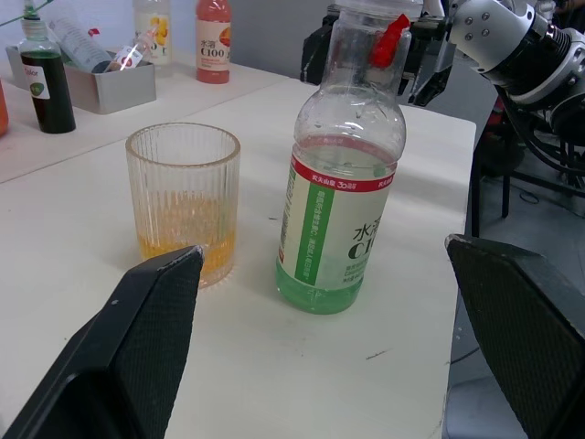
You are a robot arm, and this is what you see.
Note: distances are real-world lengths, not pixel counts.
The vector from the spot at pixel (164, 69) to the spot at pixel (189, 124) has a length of 48.2 cm.
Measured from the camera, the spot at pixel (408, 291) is 26.9 cm away.
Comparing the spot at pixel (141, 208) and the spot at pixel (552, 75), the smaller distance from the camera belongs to the spot at pixel (141, 208).
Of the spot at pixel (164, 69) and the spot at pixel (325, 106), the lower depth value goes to the spot at pixel (325, 106).
